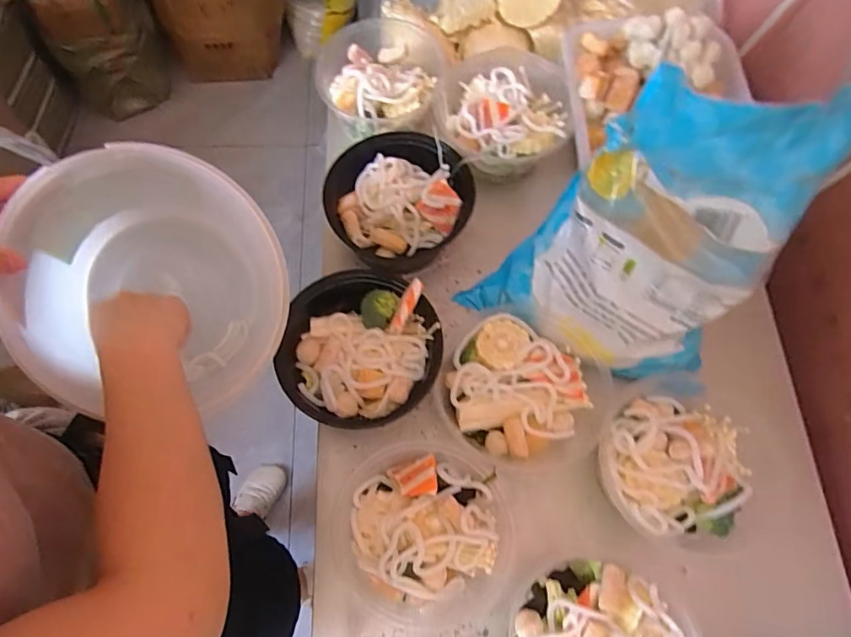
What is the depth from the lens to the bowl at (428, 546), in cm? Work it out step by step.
Opposite edges: (424, 444), (424, 628)
True size parallel to the image plane ~ 17.6 cm
Size in pixels = 628 - 444 = 184 px
Focal length ~ 510 px
Depth = focal length * true size / size in pixels = 510 * 17.6 / 184 = 48.8 cm
